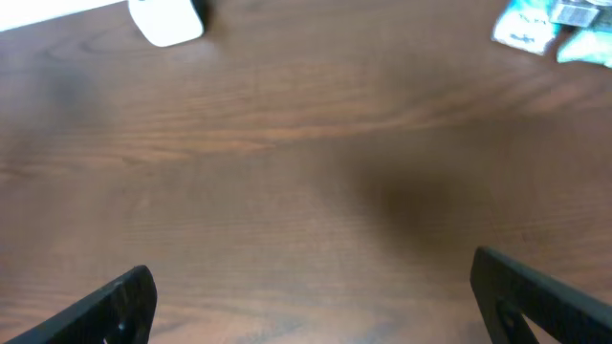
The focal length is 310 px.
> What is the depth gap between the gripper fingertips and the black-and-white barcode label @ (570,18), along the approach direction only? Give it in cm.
I'd say 25.8 cm.
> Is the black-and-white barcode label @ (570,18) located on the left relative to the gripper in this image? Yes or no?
No
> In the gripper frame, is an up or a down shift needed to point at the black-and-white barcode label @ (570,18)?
Shift up.
